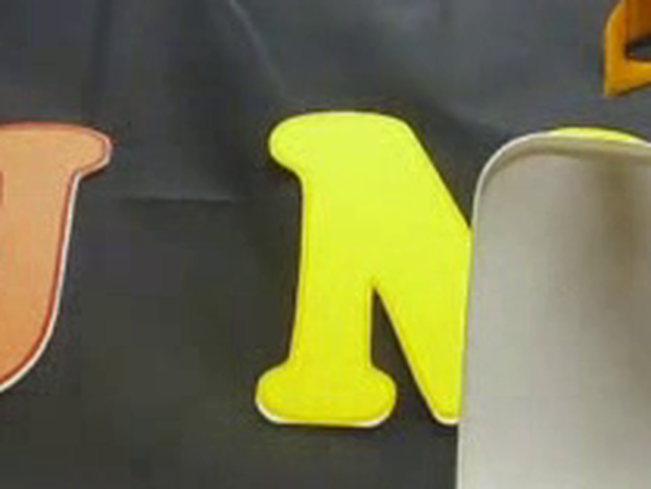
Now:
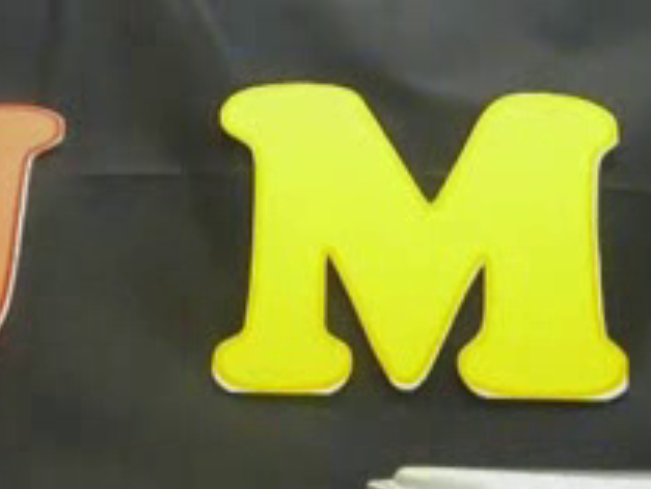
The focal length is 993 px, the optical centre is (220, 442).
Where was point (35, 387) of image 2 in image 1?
[77, 412]
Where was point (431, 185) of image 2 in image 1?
[477, 218]
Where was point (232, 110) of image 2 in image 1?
[280, 137]
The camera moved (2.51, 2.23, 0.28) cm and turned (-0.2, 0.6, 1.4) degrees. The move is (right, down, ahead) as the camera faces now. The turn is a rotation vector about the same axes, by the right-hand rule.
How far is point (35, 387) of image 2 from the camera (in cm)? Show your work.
Same point in image 1: (77, 412)
Lens distortion: too large to triangulate
Estimated depth ~ 77.1 cm
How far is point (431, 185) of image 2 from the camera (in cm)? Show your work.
Same point in image 1: (477, 218)
Lens distortion: too large to triangulate
Estimated depth ~ 79.8 cm
